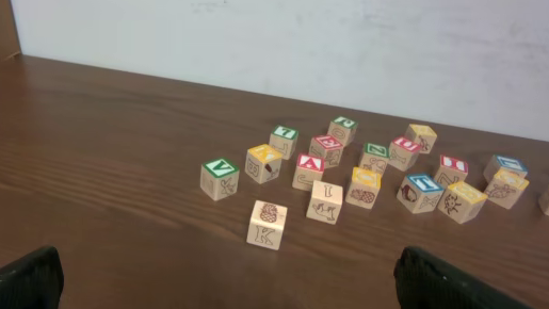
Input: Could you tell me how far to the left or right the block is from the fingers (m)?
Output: Right: 0.093 m.
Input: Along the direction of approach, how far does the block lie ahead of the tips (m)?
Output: About 0.261 m.
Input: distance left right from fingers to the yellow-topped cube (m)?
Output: Right: 0.041 m.
